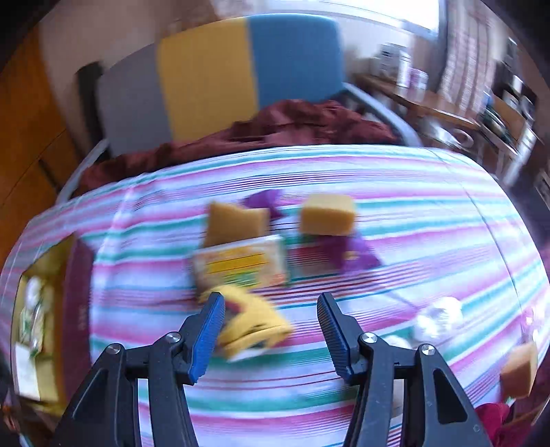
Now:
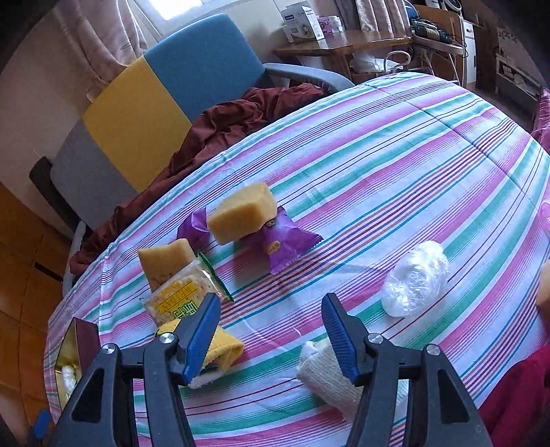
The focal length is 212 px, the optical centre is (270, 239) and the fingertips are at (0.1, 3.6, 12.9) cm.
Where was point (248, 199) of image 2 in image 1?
[346, 207]
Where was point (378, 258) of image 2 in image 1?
[414, 296]
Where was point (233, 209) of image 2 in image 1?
[330, 209]
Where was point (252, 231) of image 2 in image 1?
[335, 234]
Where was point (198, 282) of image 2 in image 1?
[268, 257]
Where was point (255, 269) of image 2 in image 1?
[320, 266]
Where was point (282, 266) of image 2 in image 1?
[346, 273]
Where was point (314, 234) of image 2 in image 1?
[375, 258]
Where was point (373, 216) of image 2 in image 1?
[418, 263]
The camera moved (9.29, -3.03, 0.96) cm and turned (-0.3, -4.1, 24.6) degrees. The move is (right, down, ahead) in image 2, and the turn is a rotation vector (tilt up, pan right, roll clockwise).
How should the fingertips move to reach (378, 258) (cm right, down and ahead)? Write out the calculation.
Same point in image 1: (414, 296)
Lens distortion: too large to triangulate
Depth by eye ≈ 17.3 cm
Right of the camera ≈ 9.7 cm
Down from the camera ≈ 1.7 cm
Offset = (right, down, depth) − fingertips = (9.7, 1.7, 17.3) − (0.1, 3.6, 12.9) = (9.6, -1.9, 4.4) cm
Between the fingers? no
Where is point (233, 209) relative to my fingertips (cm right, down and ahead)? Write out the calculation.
Same point in image 1: (330, 209)
Lens distortion: small
Corrected for the turn = (330, 209) rotated by (0.3, 4.1, -24.6) degrees = (328, 181)
Parallax in x = 328 − 233 = 95 px
Pixels from centre = 328 − 270 = 58 px
Depth = (focal length × move right − pixels from centre × move ahead) / parallax = (212 × 9.29 − 58 × 0.96) / 95 = (1969.48 − 55.68) / 95 = 1913.8 / 95 = 20.1 cm
Right of the camera = (x − centre x) × depth / focal length = (233 − 270) × 20.1 / 212 = -3.5 cm
Down from the camera = (y − centre y) × depth / focal length = (209 − 239) × 20.1 / 212 = -2.8 cm
Offset = (right, down, depth) − fingertips = (-3.5, -2.8, 20.1) − (0.1, 3.6, 12.9) = (-3.6, -6.4, 7.2) cm
Between the fingers? no
